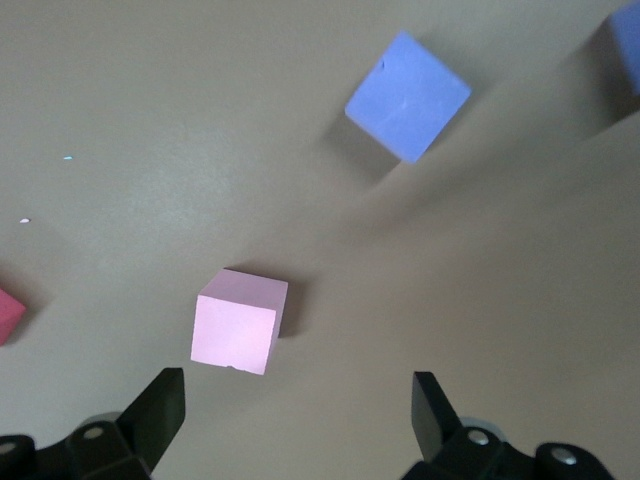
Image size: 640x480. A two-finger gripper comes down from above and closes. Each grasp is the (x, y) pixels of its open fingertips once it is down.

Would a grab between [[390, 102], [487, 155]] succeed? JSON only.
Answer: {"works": false, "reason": "finger_hits_object"}

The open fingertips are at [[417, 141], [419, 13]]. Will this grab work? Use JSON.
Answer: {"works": false, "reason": "finger_hits_object"}

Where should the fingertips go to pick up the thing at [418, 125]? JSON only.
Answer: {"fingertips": [[357, 66], [443, 139]]}

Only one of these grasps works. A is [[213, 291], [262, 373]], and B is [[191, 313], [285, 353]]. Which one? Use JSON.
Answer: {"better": "B", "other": "finger_hits_object"}

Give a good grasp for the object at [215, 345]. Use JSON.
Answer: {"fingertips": [[194, 308], [289, 328]]}

